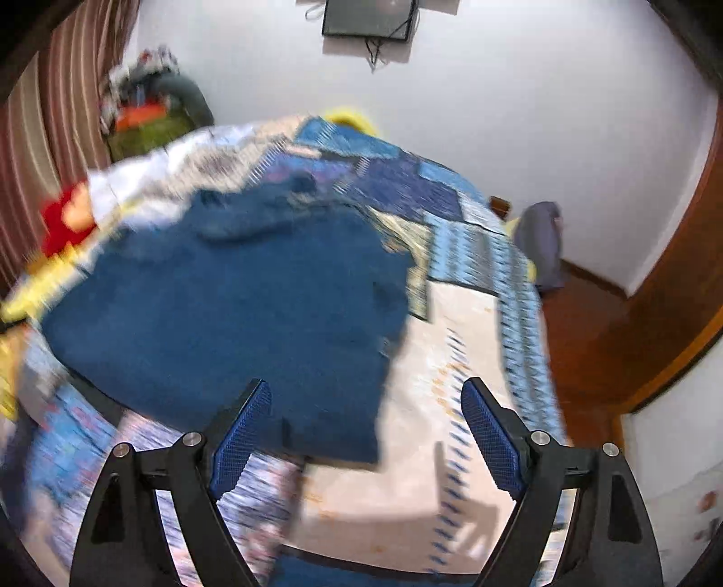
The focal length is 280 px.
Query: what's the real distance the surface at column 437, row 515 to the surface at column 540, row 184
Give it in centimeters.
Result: Roughly 157.4 cm
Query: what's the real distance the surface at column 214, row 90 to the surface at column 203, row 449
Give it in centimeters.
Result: Roughly 186.8 cm
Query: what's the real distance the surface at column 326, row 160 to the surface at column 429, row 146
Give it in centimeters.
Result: Roughly 91.7 cm
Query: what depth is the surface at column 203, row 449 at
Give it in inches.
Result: Roughly 2.5 in
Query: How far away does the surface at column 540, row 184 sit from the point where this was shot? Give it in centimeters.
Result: Roughly 117.5 cm
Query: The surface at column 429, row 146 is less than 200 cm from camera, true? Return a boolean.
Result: True
